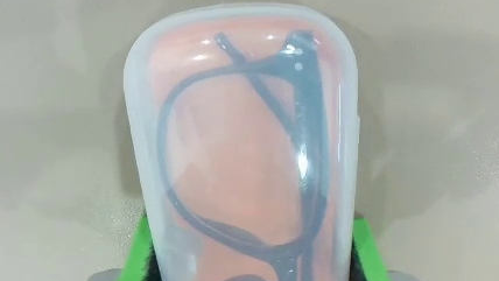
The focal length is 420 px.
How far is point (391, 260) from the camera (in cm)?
16.1
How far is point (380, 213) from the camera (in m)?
0.15
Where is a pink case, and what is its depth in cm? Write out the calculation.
Position in the image: (239, 148)
Endpoints: (143, 195), (353, 195)
Apparent size = 353 - 143 = 210 px
Real size ~ 5.9 cm
Depth = focal length * real size / apparent size = 420 * 5.9 / 210 = 11.8 cm
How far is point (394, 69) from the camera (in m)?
0.13
